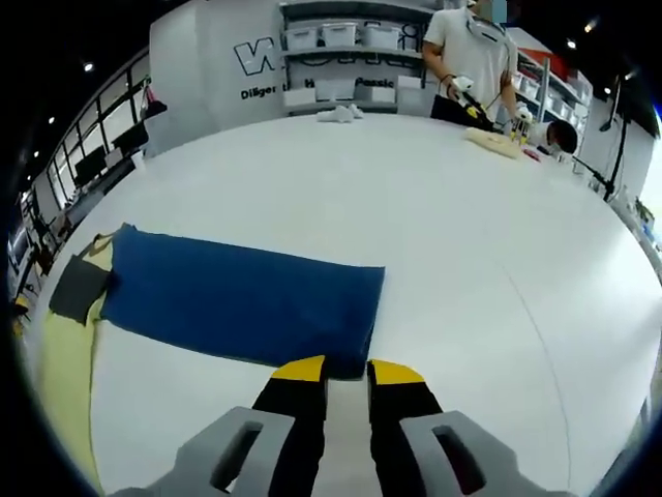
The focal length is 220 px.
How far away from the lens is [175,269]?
0.584 ft

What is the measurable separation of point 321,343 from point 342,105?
2047mm

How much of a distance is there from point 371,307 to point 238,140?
2.179ft

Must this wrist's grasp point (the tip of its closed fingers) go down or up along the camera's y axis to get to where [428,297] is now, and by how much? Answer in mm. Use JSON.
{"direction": "up", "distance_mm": 27}

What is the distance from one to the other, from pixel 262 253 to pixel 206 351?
101 mm

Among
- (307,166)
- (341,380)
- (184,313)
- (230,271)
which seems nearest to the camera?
(341,380)

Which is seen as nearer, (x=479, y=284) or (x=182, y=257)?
(x=479, y=284)

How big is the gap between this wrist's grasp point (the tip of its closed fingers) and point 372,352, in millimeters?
8

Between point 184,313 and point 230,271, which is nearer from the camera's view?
point 184,313

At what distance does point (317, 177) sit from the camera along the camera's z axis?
0.301 meters

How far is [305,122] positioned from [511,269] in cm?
74.2

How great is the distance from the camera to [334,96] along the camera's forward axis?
1687 millimetres

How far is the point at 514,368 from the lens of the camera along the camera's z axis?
0.107 metres

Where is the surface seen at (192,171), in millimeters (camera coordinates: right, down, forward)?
(-349, -206, 391)

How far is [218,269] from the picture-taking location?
17.8cm

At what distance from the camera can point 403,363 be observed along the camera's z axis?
122mm

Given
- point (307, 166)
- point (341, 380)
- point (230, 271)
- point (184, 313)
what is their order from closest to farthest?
point (341, 380)
point (184, 313)
point (230, 271)
point (307, 166)

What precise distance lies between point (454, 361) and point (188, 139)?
4.886 feet

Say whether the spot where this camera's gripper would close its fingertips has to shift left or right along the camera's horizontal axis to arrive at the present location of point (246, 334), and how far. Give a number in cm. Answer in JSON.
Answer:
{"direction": "left", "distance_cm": 7.8}

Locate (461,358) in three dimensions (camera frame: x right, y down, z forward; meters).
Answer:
(0.079, 0.066, 0.120)

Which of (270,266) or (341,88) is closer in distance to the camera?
(270,266)

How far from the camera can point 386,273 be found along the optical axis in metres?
0.173

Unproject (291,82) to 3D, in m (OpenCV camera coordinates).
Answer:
(-0.565, -1.941, 1.762)

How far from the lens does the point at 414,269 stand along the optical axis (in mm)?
176

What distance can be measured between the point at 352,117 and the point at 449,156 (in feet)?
1.227

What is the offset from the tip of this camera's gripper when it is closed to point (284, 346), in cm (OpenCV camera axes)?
(-4.9, 0.0, 0.2)

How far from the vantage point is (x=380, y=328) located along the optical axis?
0.140 m
